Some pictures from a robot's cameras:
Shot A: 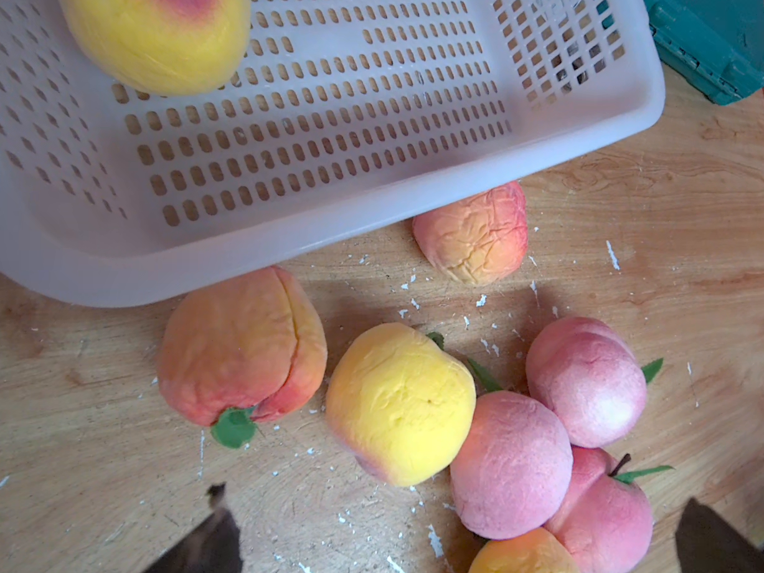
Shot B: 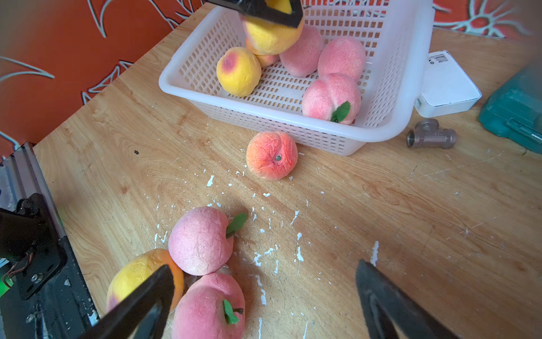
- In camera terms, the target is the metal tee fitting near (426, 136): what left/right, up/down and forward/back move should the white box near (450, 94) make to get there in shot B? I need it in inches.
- 2.0 inches left; 2.3 inches down; 0.8 inches back.
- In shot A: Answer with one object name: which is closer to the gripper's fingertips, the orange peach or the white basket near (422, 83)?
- The orange peach.
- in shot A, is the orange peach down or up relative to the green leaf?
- Up.
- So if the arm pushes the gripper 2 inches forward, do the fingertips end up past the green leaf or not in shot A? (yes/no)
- No.
